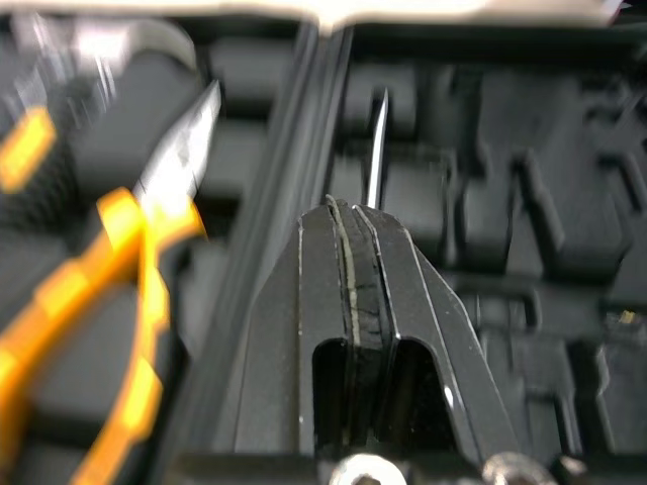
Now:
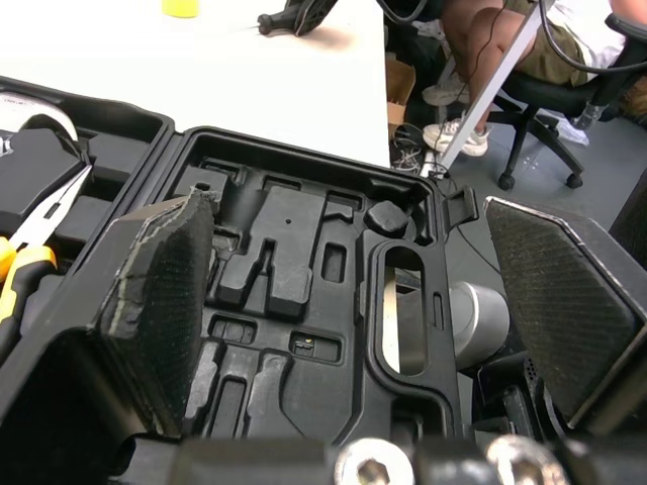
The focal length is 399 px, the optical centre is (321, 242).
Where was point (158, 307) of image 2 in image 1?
on the gripper
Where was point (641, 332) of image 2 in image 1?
on the gripper
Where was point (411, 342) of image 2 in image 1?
out of view
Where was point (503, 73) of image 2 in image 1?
out of view
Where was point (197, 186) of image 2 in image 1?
[374, 91]
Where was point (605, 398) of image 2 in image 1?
on the gripper
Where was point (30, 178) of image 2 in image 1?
[144, 108]
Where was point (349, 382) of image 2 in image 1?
out of view
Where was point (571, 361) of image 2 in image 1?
on the gripper
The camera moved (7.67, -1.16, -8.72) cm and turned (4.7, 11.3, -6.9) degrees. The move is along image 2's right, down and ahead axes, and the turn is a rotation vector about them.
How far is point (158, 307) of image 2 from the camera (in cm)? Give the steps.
In image 1: it moves with the camera, so can't triangulate
Estimated depth: about 6.3 cm
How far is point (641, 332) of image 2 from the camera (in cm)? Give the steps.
In image 1: it moves with the camera, so can't triangulate
Estimated depth: about 5.6 cm
